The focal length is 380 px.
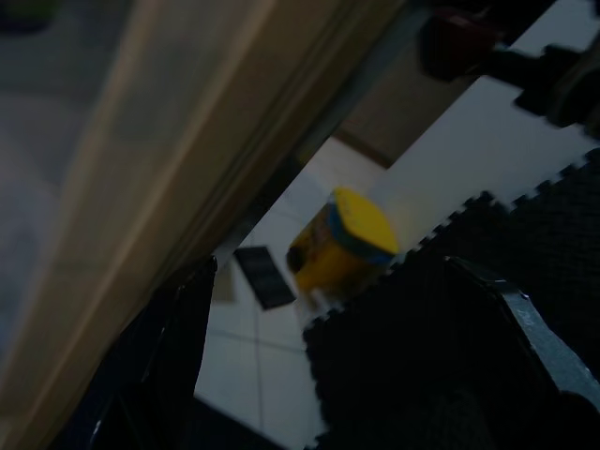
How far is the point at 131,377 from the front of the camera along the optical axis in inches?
2.55

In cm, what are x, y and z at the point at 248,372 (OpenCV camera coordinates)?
(-12.5, 35.8, 91.9)

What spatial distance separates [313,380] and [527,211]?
2.260 ft

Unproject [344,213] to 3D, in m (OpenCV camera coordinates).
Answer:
(0.134, -0.041, 1.130)

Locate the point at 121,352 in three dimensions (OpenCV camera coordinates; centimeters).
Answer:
(-3.3, 2.3, 6.9)

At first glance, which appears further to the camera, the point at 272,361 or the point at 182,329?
the point at 272,361

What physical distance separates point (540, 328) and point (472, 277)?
21mm

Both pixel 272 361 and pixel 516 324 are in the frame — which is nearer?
pixel 516 324

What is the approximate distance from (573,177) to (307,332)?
774 millimetres

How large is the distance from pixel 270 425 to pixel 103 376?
919 millimetres

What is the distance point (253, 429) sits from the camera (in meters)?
0.846

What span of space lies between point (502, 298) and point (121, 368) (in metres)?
0.078

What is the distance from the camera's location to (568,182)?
816mm

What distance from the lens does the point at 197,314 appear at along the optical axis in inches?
3.80

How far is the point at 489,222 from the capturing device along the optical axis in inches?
36.37

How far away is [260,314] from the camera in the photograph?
105.2 cm

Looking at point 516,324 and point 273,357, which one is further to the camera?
point 273,357

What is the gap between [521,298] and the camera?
0.081 m

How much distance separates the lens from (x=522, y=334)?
7.3 centimetres

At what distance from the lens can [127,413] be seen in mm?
64
